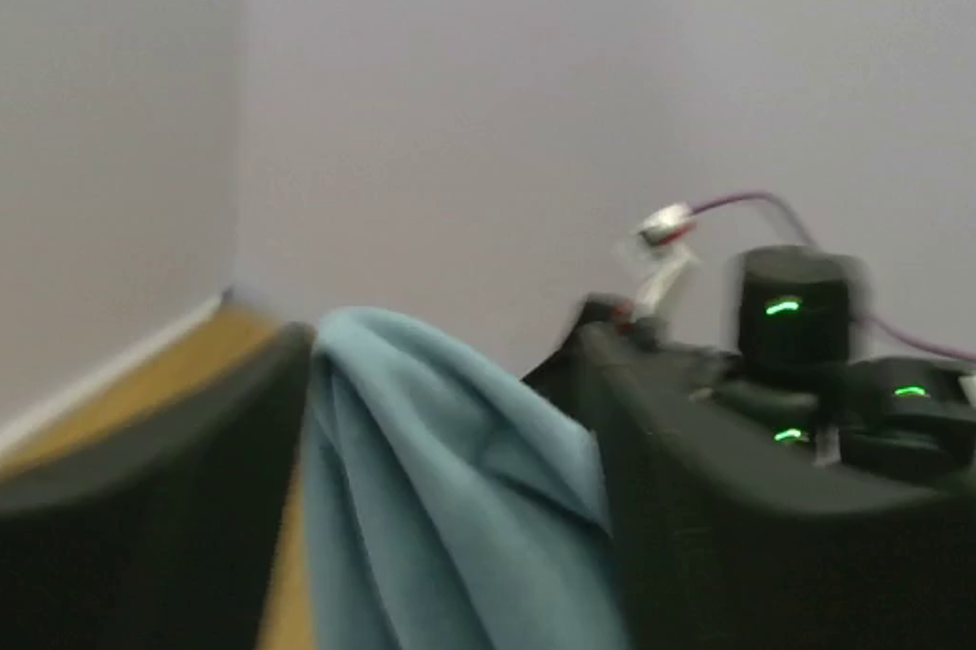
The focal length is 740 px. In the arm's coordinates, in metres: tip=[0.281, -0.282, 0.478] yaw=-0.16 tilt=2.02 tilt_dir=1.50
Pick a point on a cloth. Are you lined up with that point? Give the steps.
Cloth: pixel (452, 501)
Spot straight below the gripper: (430, 409)
Gap right in the image: about 0.008 m
Gap up in the image: about -0.010 m
Image right, in the arm's axes = (cos(yaw), sin(yaw)) = (cos(-0.16), sin(-0.16)) = (0.987, -0.159)
Image up, in the arm's axes = (-sin(yaw), cos(yaw)) = (0.159, 0.987)
Move = gap right * image right + gap up * image up = 0.008 * (0.987, -0.159) + (-0.010) * (0.159, 0.987) = (0.006, -0.011) m
Goal = tip + move = (0.281, -0.282) + (0.006, -0.011) = (0.287, -0.293) m
Distance to move = sqrt(0.006^2 + (-0.011)^2) = 0.013 m
Lined up (within 0.02 m)? 0.013 < 0.02, so yes
